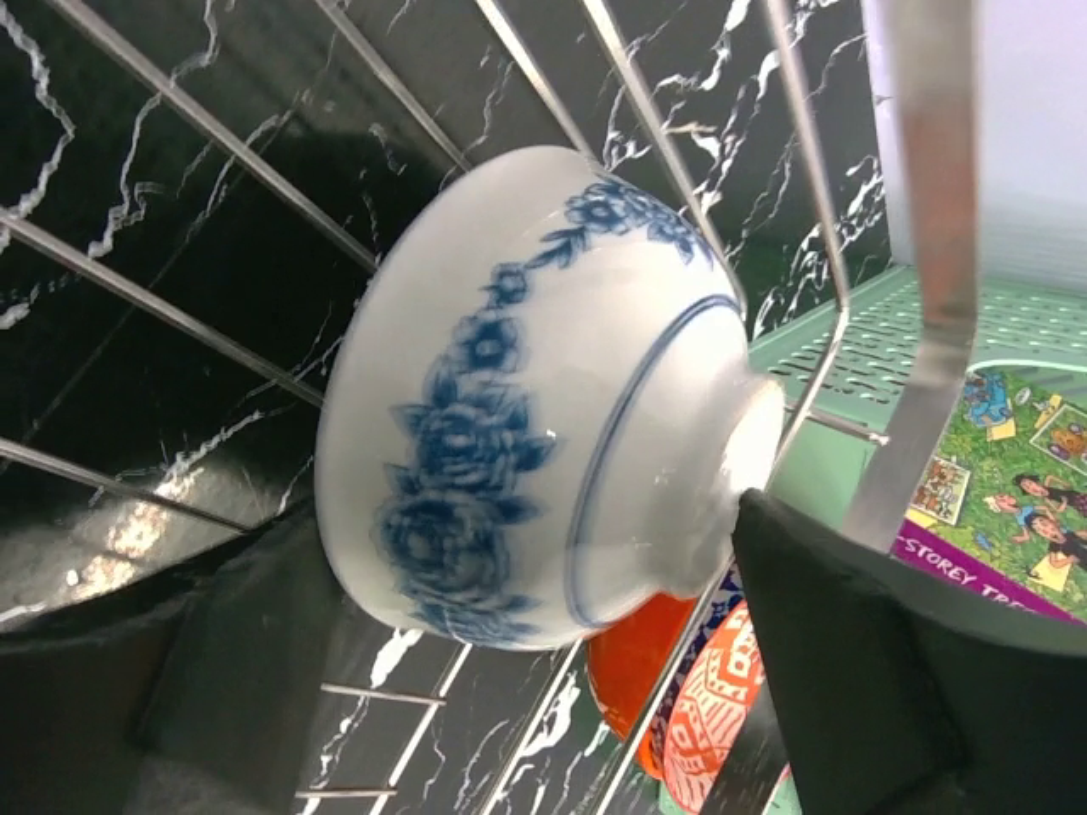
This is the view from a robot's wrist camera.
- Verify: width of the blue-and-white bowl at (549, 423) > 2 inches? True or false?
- True.
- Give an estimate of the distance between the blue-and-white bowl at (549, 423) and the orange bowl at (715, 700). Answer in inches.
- 6.7 inches.
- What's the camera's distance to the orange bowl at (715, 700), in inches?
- 9.1 inches.
